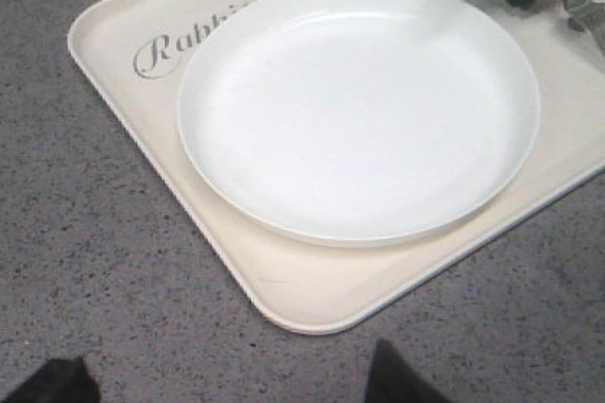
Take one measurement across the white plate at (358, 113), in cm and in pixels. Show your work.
True size ≈ 18.2 cm
Edge pixels: (178, 111), (539, 111)
Apparent size = 539 - 178 = 361 px
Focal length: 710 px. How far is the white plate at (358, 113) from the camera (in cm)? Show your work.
Distance from the camera = focal length · true size / apparent size = 710 · 18.2 / 361 = 35.8 cm
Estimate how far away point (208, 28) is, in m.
0.434
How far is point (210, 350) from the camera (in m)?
0.320
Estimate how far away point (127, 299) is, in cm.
33.9
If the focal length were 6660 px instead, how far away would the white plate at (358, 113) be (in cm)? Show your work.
Distance from the camera = focal length · true size / apparent size = 6660 · 18.2 / 361 = 335.8 cm
